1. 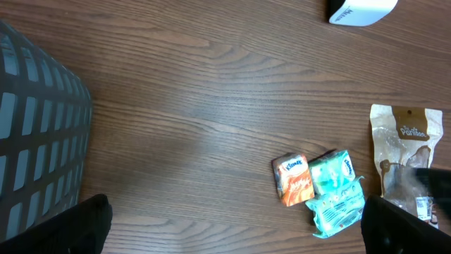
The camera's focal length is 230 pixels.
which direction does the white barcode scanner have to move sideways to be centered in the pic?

left

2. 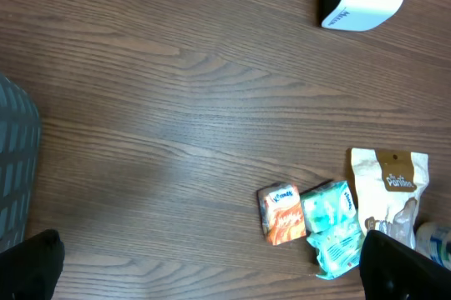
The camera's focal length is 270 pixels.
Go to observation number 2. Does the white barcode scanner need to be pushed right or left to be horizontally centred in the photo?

left

